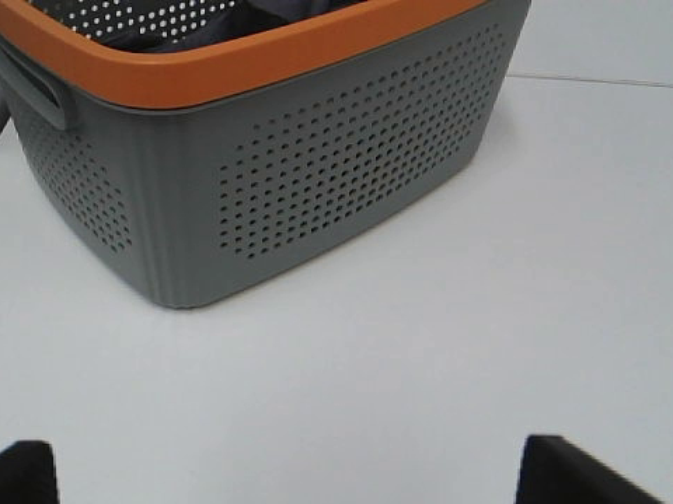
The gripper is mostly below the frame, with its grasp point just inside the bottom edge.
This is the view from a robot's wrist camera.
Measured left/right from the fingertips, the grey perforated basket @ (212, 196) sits 1.5in to the left.
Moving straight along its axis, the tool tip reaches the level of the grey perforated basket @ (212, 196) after 11.5in.
